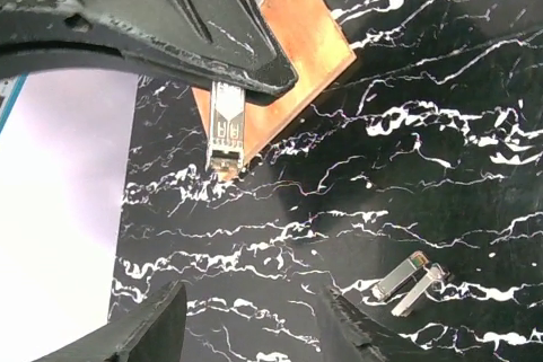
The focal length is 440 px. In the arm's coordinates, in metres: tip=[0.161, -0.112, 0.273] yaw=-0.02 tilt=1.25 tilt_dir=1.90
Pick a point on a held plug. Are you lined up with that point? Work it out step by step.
Held plug: at (225, 132)
Going straight down, the gripper lands at: (502, 328)
Error right in the picture ≈ -0.013 m
Error up in the picture ≈ 0.066 m
Picture right, in the arm's axes = (cos(yaw), sin(yaw)) = (cos(-0.02), sin(-0.02)) = (1.000, -0.020)
Picture up, in the arm's axes = (-sin(yaw), cos(yaw)) = (0.020, 1.000)
Move = error right × picture right + error up × picture up = -0.013 × (1.000, -0.020) + 0.066 × (0.020, 1.000) = (-0.012, 0.066) m
Goal = tip + move = (0.161, -0.112) + (-0.012, 0.066) = (0.149, -0.046) m
Length of the move = √((-0.012)² + 0.066²) = 0.067 m
Lined up (within 0.02 m)? 0.067 ≥ 0.02, so no
